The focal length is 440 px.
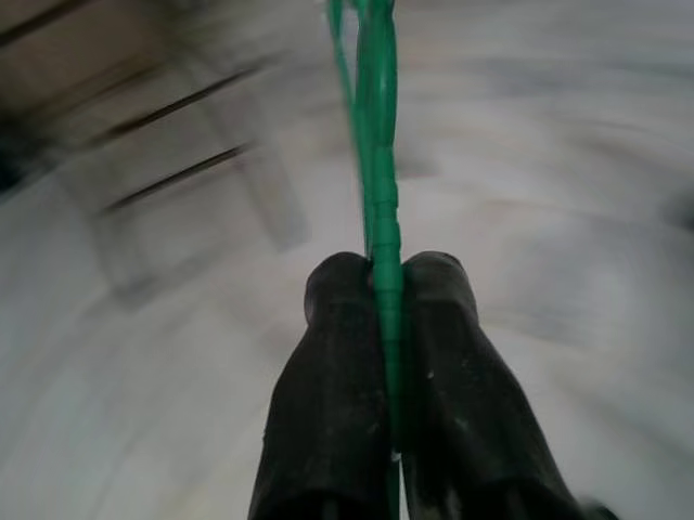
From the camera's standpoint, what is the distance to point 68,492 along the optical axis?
87.5cm

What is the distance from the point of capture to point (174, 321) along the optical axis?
0.95m

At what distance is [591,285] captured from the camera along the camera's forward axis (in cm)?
74.9

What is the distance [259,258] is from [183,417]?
13.69 inches

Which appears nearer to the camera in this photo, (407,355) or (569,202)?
(407,355)

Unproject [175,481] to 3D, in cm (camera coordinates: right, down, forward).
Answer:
(-32.1, 40.5, 80.7)

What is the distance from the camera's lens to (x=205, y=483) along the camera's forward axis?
78.6cm

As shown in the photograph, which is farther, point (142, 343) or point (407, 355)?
point (142, 343)

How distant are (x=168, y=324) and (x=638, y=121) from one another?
1.01 meters

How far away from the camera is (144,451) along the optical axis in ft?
2.80

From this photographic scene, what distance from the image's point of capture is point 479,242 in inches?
31.22

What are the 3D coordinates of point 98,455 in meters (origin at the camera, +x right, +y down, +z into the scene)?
(-0.511, 0.392, 0.887)

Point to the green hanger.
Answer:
[378,163]

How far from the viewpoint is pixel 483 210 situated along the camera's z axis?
0.81 m

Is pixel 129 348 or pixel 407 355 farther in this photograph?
pixel 129 348

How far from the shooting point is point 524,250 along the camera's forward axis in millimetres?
774

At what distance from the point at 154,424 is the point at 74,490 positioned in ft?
0.69

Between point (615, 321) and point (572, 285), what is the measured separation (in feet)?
0.30
